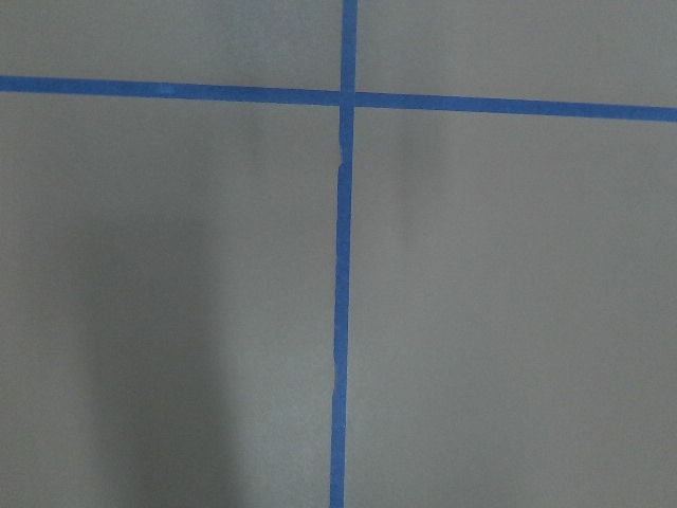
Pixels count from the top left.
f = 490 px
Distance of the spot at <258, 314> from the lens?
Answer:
0.336 meters
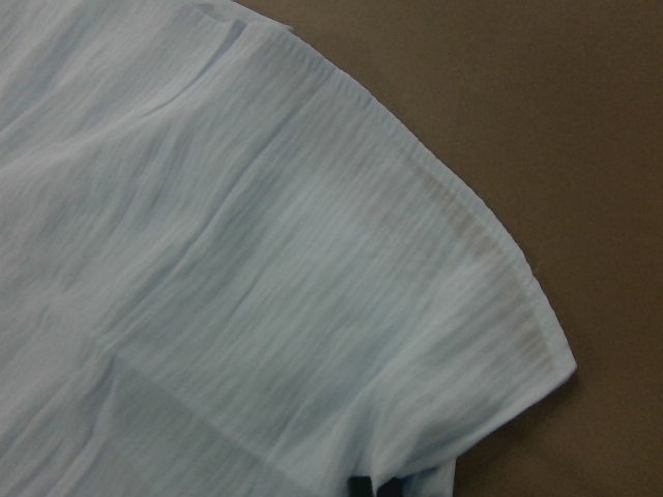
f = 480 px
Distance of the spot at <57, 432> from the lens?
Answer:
0.190 meters
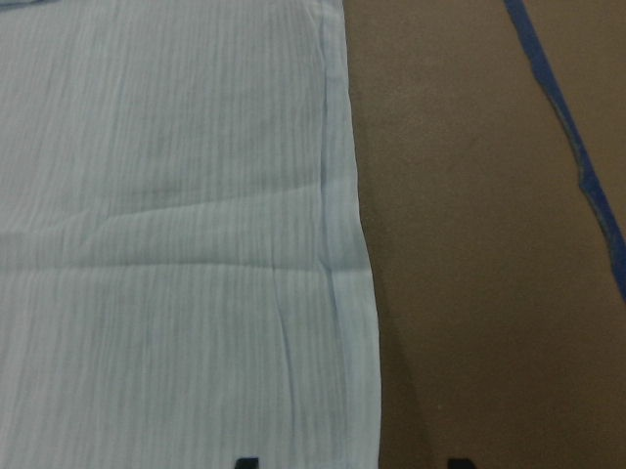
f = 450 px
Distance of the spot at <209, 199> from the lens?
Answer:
0.226 meters
